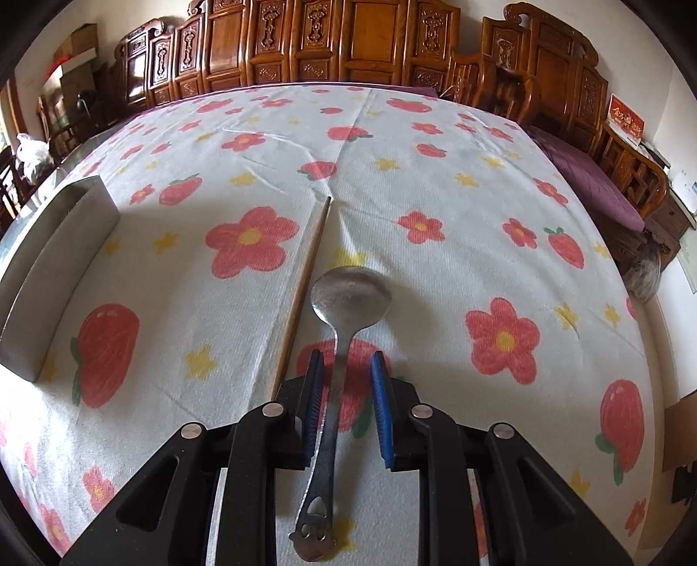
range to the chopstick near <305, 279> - 15.7 cm.
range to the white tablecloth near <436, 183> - 22.4 cm.
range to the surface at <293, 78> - 88.9 cm.
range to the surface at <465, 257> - 17.3 cm.
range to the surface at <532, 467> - 4.8 cm.
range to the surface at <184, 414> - 11.0 cm.
